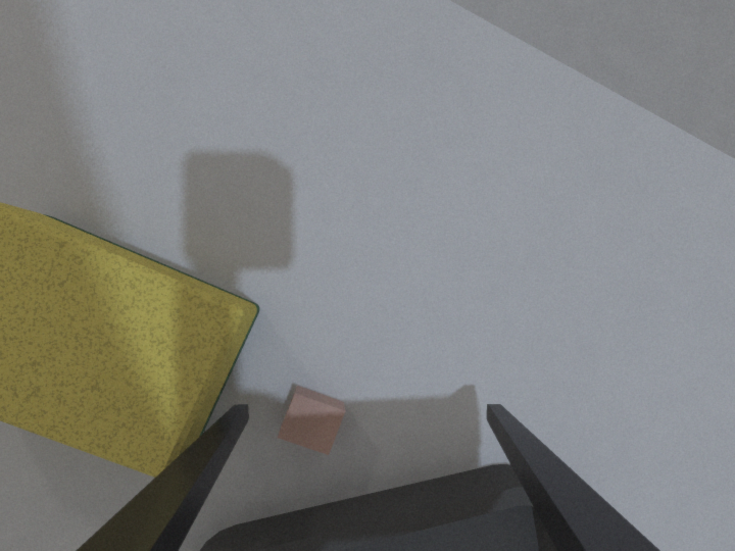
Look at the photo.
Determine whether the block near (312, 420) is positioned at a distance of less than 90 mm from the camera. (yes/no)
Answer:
no
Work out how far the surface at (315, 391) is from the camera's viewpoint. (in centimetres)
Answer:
~15.8 cm
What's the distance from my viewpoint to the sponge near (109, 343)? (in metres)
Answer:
~0.116 m
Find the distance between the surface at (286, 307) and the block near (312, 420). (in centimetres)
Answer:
~4.9 cm
